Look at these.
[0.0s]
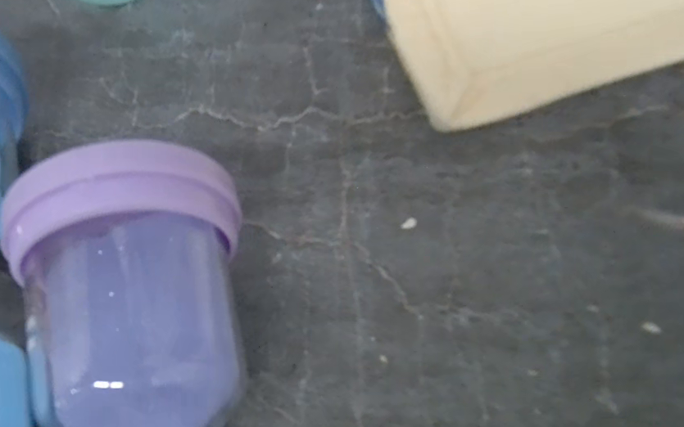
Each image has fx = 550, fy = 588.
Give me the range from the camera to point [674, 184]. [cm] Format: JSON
{"answer_cm": 13.3}
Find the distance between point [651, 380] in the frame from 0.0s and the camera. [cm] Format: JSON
{"answer_cm": 11.6}
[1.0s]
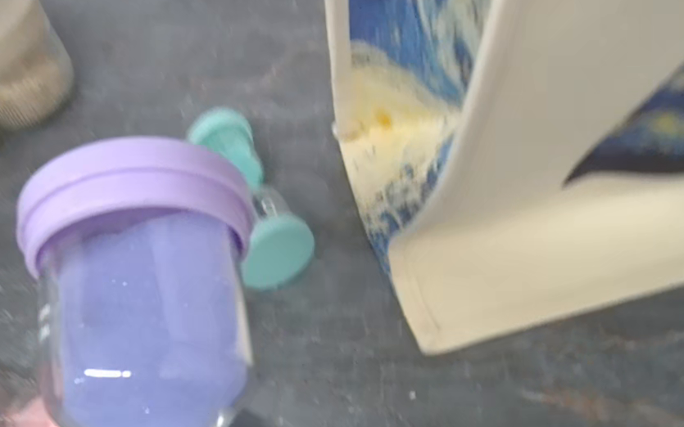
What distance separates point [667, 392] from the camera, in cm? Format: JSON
{"answer_cm": 25.9}
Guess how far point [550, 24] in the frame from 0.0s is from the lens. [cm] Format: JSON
{"answer_cm": 14.2}
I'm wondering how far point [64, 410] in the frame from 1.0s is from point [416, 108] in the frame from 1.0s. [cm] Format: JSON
{"answer_cm": 25.9}
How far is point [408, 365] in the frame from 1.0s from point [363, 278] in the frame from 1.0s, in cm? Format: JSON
{"answer_cm": 5.2}
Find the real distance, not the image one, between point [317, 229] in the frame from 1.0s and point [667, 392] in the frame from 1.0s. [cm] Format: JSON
{"answer_cm": 17.1}
